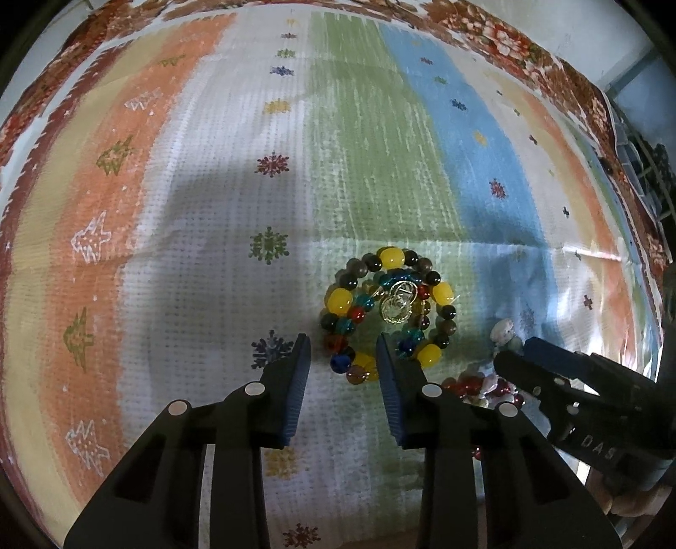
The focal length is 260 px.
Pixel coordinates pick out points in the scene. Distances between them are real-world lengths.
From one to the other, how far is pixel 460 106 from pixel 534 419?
32.1cm

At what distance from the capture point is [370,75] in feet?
0.667

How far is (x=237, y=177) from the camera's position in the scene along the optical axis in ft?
0.469

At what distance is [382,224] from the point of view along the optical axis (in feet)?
0.513

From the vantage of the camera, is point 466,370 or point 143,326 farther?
point 466,370

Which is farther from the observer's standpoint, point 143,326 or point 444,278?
point 444,278

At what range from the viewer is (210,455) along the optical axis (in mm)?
97

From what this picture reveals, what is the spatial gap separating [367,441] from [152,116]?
11.06 inches

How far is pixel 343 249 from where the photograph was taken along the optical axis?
146 millimetres

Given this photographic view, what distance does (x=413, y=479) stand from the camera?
0.394ft

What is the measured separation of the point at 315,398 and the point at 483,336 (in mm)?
116

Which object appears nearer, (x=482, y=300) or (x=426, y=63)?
(x=482, y=300)

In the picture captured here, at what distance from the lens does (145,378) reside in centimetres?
10.0

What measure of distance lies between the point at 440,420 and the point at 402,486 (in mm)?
102

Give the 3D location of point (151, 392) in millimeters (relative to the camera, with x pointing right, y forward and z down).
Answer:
(-99, 98, 59)

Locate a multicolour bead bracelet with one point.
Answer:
(389, 313)

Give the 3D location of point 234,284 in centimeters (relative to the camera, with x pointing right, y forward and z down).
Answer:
(-5.6, 12.7, 0.2)

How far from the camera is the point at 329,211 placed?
0.494 feet
